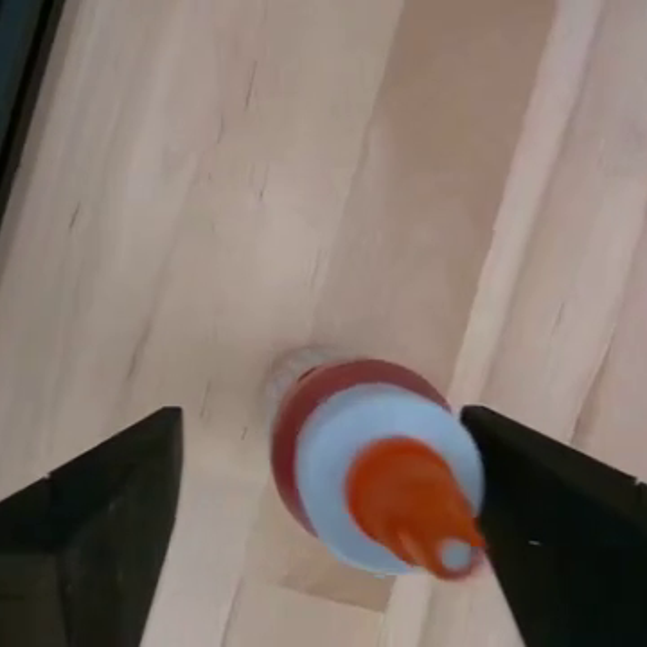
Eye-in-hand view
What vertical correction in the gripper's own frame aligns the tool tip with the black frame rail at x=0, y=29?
0.080 m up.
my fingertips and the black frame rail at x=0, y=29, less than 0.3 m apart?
Yes.
